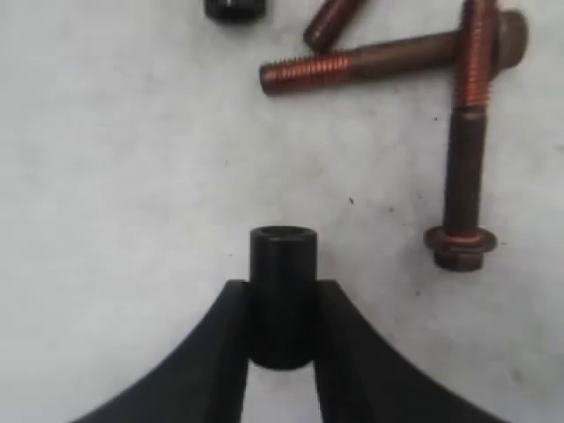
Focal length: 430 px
- How far does the short black sleeve at (x=282, y=265) lie from the point of view of this shot (centimetres)? Round it.
- 11 cm
- Can you estimate how far the spot at pixel (x=308, y=293) is from the short black sleeve at (x=282, y=265) (centimetres)? Round it.
- 1 cm
- Looking at this photo, what's the depth of the spot at pixel (x=308, y=293) (centimetres)? Round it.
- 11 cm
- the spot at pixel (x=139, y=255) further than 6.4 cm from cam
Answer yes or no.
- Yes
- Tell me how far into the scene the spot at pixel (x=314, y=212) sits, measured from the camera. Report lengths in centimetres. Round it.
- 14 cm
- Depth reading at the spot at pixel (x=178, y=167) (centimetres)? Round it.
- 14 cm
